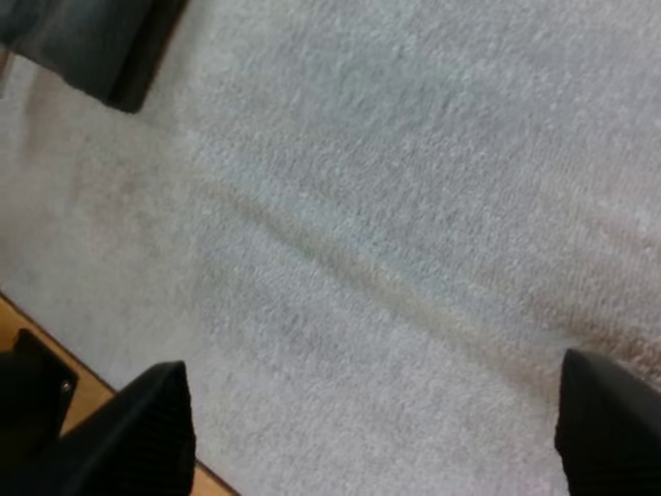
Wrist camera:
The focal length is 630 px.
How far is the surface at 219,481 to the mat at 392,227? Approx. 17.8 centimetres
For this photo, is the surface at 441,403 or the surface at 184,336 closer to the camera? The surface at 441,403
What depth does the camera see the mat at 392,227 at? Approx. 32.0 centimetres
